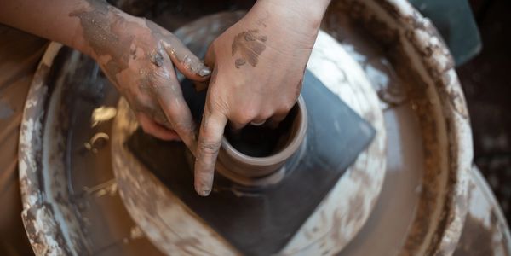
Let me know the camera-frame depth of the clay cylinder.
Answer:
Roughly 66.9 centimeters
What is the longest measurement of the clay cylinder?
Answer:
Roughly 9.0 centimeters
